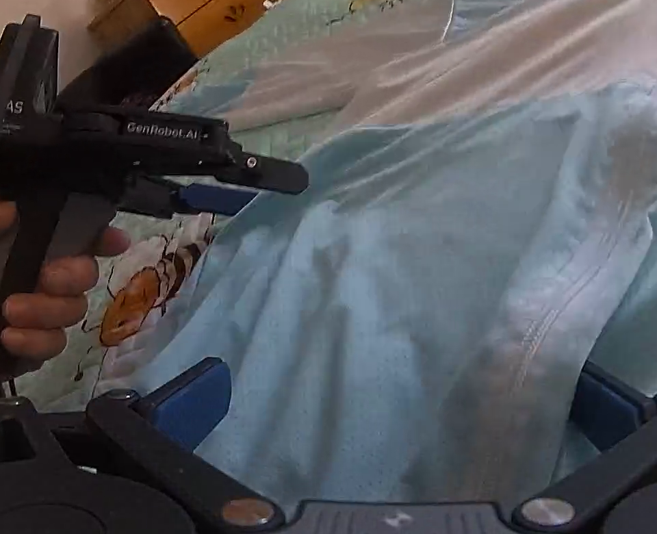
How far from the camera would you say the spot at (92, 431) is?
about 80 mm
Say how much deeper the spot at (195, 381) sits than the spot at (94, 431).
about 38 mm
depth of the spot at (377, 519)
about 56 mm
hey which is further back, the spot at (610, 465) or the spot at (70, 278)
the spot at (70, 278)
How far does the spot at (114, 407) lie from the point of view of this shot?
about 85 mm
